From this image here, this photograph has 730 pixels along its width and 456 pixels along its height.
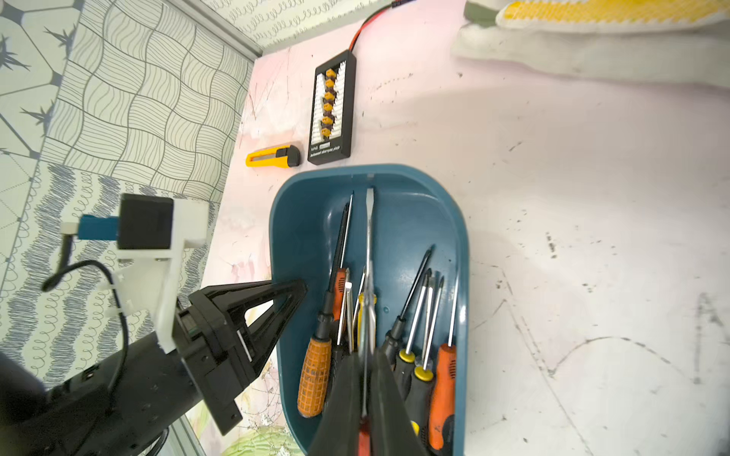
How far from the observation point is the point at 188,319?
0.173 metres

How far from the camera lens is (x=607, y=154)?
0.190 metres

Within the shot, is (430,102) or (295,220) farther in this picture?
(430,102)

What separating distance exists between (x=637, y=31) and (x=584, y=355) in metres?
0.215

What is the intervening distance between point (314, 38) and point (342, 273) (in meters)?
0.412

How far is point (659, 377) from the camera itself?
0.523 feet

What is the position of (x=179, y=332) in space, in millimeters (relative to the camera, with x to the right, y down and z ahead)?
(-117, 65, 164)

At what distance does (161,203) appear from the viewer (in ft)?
0.524

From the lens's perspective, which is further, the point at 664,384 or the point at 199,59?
the point at 199,59

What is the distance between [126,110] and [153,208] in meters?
0.463

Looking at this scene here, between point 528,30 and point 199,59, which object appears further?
point 199,59

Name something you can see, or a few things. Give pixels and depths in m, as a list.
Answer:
- red-handled screwdriver (369, 244): 0.240 m

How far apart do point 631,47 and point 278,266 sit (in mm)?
312

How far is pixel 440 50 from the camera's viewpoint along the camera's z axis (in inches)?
11.60

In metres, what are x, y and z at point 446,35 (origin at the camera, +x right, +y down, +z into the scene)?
(0.097, -0.201, 0.292)

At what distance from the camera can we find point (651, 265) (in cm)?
16.8

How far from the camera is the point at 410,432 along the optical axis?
0.060 metres
